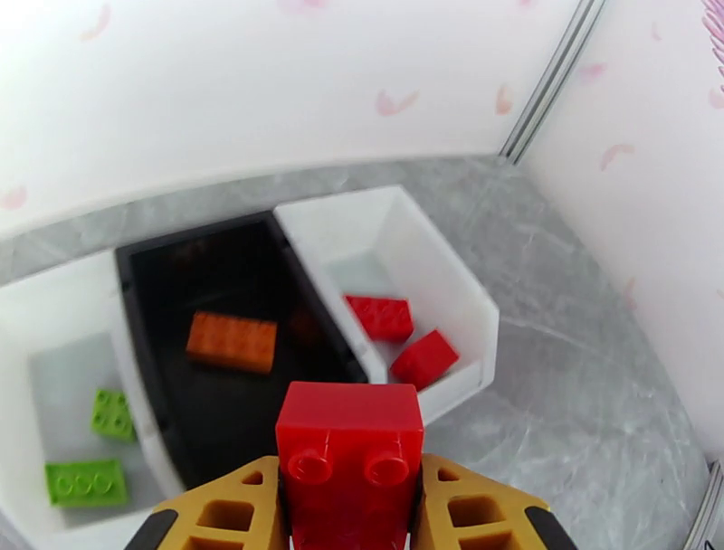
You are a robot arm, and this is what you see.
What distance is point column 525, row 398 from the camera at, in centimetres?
I'd say 32.5 centimetres.
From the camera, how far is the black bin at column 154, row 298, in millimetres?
I'd say 257 millimetres.
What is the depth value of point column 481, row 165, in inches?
I'd say 22.1 inches.
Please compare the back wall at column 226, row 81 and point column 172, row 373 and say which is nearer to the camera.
Point column 172, row 373 is closest.
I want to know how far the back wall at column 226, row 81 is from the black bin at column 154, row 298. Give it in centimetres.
Around 22.3 centimetres, point to point.
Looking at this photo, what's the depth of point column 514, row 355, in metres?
Roughly 0.353 metres from the viewpoint.
